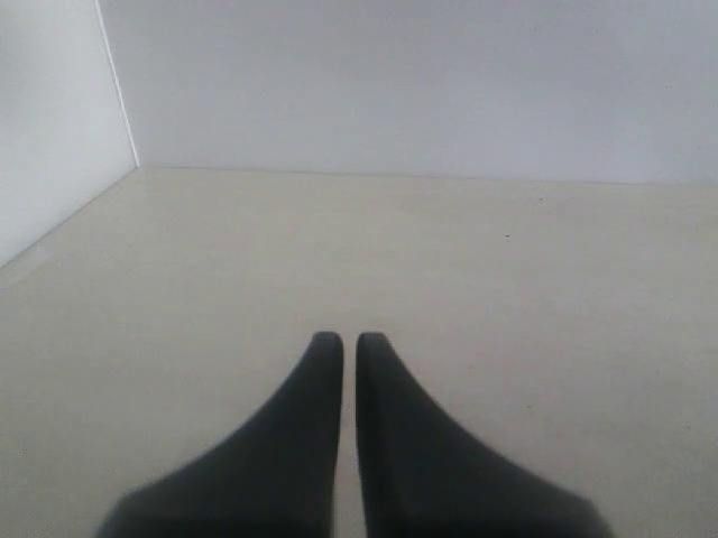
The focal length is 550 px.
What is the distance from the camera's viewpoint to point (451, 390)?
38.0cm

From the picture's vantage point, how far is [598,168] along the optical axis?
65.6 centimetres

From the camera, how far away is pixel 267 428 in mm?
75

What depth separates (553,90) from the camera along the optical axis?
0.62 meters

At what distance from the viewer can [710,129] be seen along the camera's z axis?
60.9 cm

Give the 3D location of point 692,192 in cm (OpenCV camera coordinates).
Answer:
(38.4, -5.9, 63.8)

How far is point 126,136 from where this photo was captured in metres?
0.73

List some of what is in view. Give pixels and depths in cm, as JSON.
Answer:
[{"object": "white wall", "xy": [449, 79], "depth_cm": 63.0}]

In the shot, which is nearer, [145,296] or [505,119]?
[145,296]

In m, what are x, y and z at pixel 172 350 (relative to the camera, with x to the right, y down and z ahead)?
(-0.142, 0.081, 0.425)

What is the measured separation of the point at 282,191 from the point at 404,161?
0.16 meters

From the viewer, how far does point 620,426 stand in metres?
0.35

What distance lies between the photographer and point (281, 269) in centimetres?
52.1

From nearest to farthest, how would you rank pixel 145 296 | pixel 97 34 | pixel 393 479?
pixel 393 479
pixel 145 296
pixel 97 34

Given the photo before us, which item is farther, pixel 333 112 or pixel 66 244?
pixel 333 112

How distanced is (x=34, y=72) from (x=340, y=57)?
0.32 m

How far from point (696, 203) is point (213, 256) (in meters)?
0.52

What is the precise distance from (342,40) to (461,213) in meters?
0.24
